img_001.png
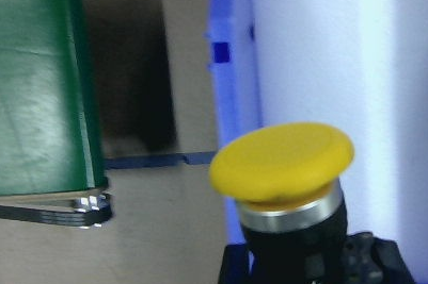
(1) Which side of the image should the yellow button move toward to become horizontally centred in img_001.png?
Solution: left
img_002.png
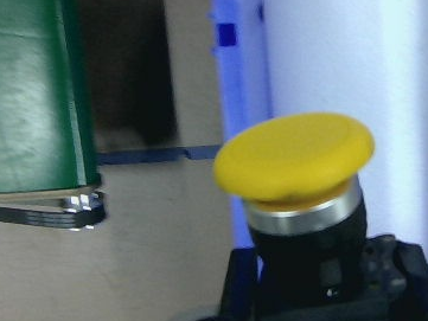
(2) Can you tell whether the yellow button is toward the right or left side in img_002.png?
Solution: right
